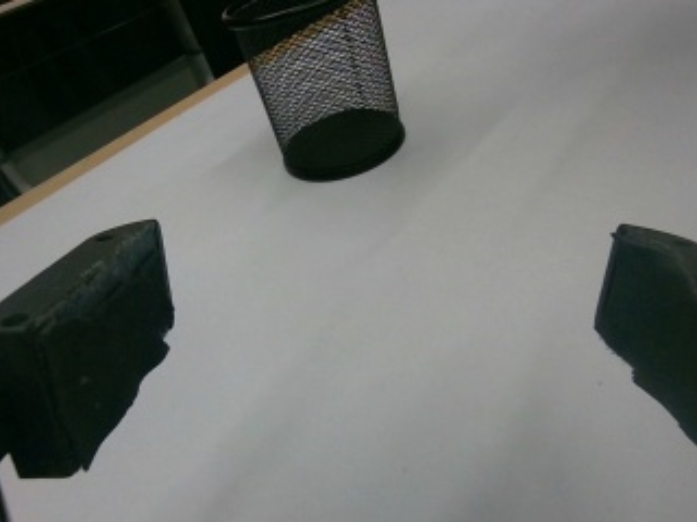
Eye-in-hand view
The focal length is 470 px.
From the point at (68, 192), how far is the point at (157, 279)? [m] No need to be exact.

About 0.35 m

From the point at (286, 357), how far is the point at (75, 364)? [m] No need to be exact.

About 0.13 m

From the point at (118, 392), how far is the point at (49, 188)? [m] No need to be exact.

About 0.45 m

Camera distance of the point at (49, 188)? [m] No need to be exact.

About 0.44 m

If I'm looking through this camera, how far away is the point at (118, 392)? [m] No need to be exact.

About 0.08 m

